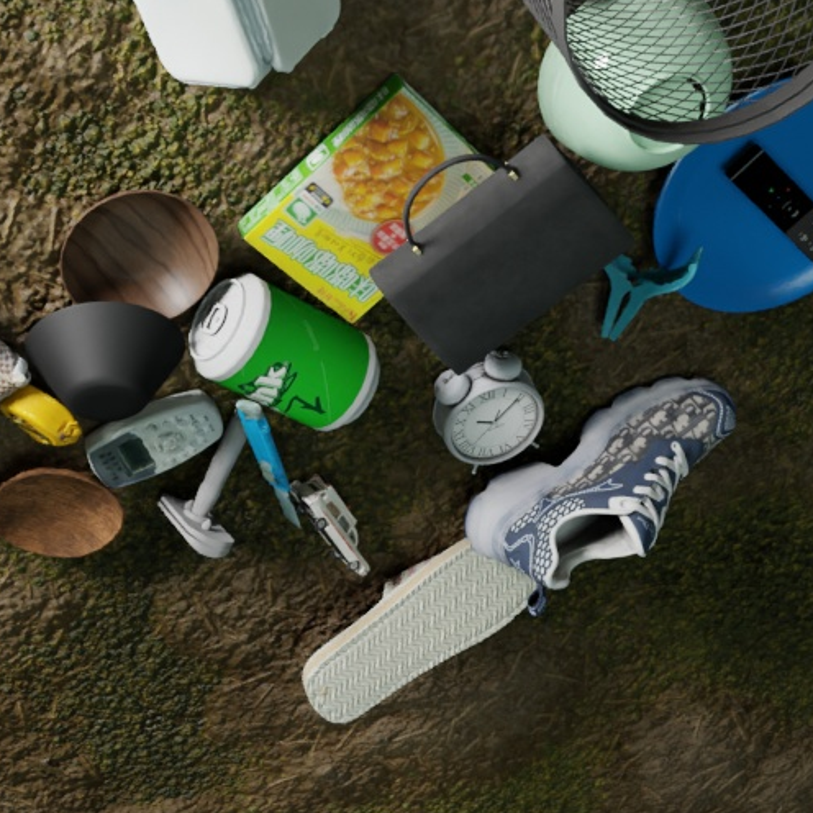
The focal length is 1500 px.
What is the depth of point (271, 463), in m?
1.254
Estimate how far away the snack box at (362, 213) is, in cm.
115.9
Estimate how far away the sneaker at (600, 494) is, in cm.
133.2
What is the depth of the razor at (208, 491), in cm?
126.4
